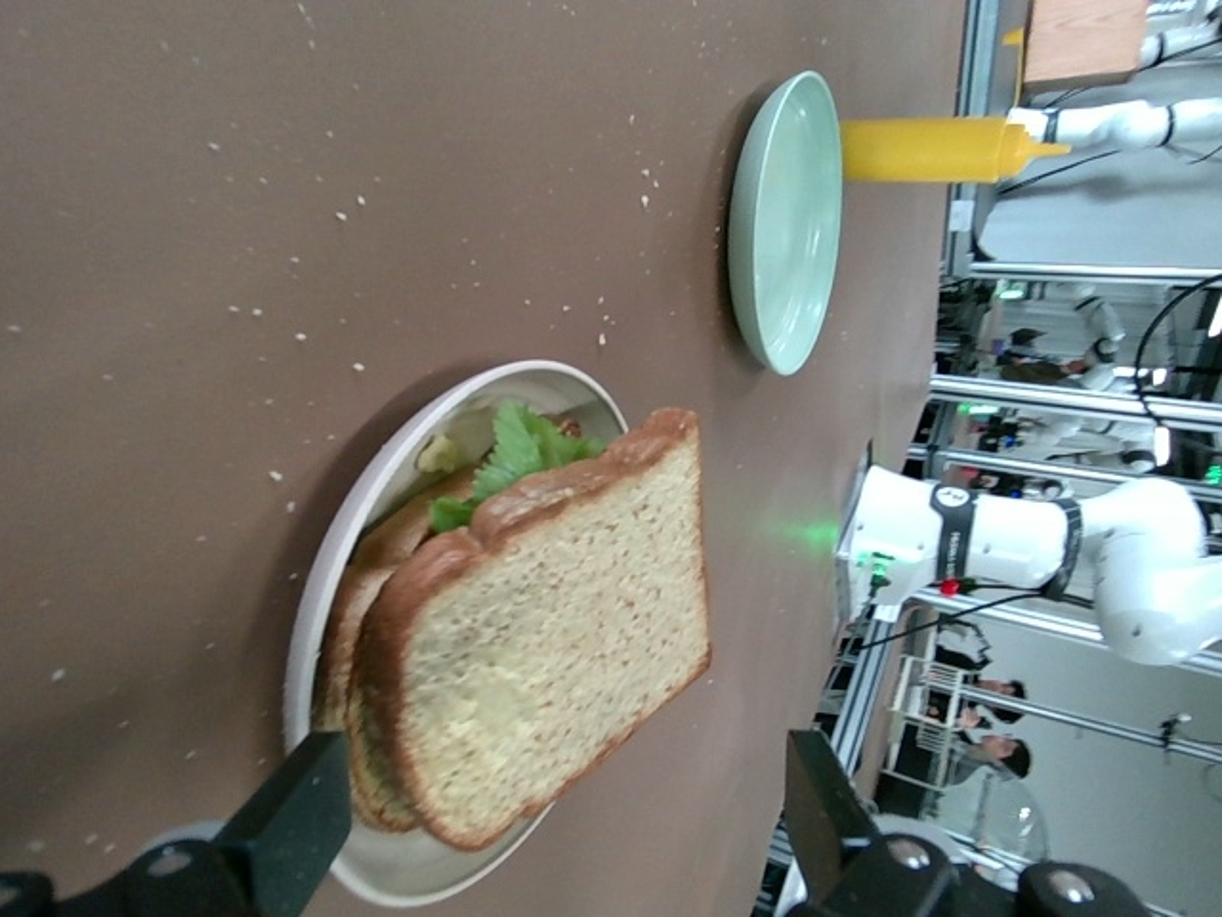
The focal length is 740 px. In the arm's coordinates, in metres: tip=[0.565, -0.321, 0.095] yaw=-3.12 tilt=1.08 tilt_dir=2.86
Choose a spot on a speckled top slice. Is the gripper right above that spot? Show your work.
Speckled top slice: at (552, 631)
Going straight down, the gripper lands at: (305, 641)
Offset right in the image ≈ 0.066 m
Offset up in the image ≈ -0.021 m
Image right, in the arm's axes = (cos(yaw), sin(yaw)) = (cos(-3.12), sin(-3.12)) = (-1.000, -0.022)
Image up, in the arm's axes = (-sin(yaw), cos(yaw)) = (0.022, -1.000)
Move = offset right × image right + offset up × image up = 0.066 × (-1.000, -0.022) + (-0.021) × (0.022, -1.000) = (-0.066, 0.020) m
Target = tip + move = (0.565, -0.321) + (-0.066, 0.020) = (0.499, -0.301) m
Length of the move = √((-0.066)² + 0.020²) = 0.069 m
Lined up (within 0.02 m)? 0.069 ≥ 0.02, so no
